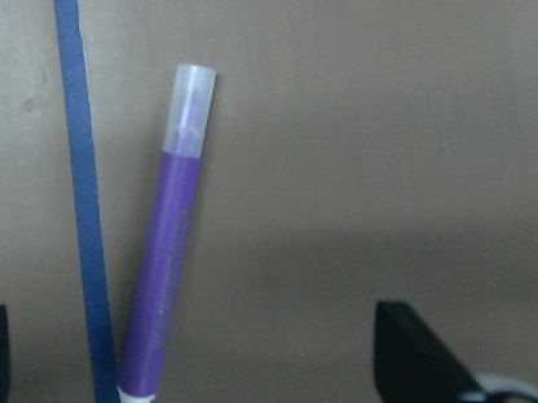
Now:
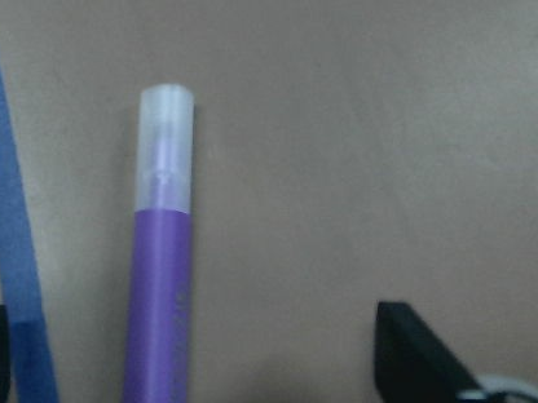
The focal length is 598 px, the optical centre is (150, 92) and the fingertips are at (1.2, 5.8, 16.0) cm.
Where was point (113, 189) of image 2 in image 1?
[151, 128]
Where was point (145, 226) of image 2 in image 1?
[166, 164]
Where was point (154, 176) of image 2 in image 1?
[177, 131]
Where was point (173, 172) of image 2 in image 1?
[191, 130]
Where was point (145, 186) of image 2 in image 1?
[170, 136]
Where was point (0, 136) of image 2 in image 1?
[78, 83]
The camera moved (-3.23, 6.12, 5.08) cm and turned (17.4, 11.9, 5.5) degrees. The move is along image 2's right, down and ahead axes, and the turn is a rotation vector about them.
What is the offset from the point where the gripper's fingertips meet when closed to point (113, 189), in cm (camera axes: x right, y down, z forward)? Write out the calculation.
Same point in image 1: (151, 128)
Lens distortion: small
With the camera's turn undone = (151, 128) rotated by (-17.4, -11.9, -5.5) degrees = (33, 329)
Parallax in y = 329 - 189 = 140 px
Pixels from centre = 329 - 92 = 237 px
Depth = (focal length * move down - pixels from centre * move ahead) / parallax = (598 * 6.12 - 237 * 5.08) / 140 = (3659.76 - 1203.96) / 140 = 2455.8 / 140 = 17.5 cm
Right of the camera = (x - centre x) * depth / focal length = (113 - 150) * 17.5 / 598 = -1.1 cm
Down from the camera = (y - centre y) * depth / focal length = (189 - 92) * 17.5 / 598 = 2.8 cm
Offset = (right, down, depth) - fingertips = (-1.1, 2.8, 17.5) - (1.2, 5.8, 16.0) = (-2.3, -3.0, 1.5) cm
Would the fingertips close on that exact spot? no
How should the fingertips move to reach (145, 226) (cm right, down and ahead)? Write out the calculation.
Same point in image 1: (166, 164)
Lens distortion: small
With the camera's turn undone = (166, 164) rotated by (-17.4, -11.9, -5.5) degrees = (53, 369)
Parallax in y = 369 - 226 = 143 px
Pixels from centre = 369 - 92 = 277 px
Depth = (focal length * move down - pixels from centre * move ahead) / parallax = (598 * 6.12 - 277 * 5.08) / 143 = (3659.76 - 1407.16) / 143 = 2252.6 / 143 = 15.8 cm
Right of the camera = (x - centre x) * depth / focal length = (145 - 150) * 15.8 / 598 = -0.1 cm
Down from the camera = (y - centre y) * depth / focal length = (226 - 92) * 15.8 / 598 = 3.5 cm
Offset = (right, down, depth) - fingertips = (-0.1, 3.5, 15.8) - (1.2, 5.8, 16.0) = (-1.3, -2.3, -0.2) cm
Would the fingertips close on that exact spot? no
